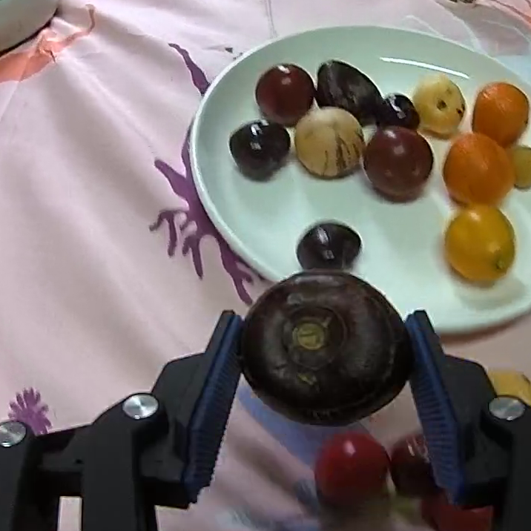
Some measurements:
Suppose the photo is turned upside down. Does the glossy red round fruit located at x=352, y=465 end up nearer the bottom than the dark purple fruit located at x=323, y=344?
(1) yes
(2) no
(2) no
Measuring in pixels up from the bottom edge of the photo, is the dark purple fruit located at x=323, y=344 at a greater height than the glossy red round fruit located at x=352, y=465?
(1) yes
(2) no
(1) yes
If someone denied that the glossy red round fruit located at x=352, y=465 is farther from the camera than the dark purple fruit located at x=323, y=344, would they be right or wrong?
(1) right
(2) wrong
(2) wrong
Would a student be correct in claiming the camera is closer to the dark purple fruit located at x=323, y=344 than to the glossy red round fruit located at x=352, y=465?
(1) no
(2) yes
(2) yes
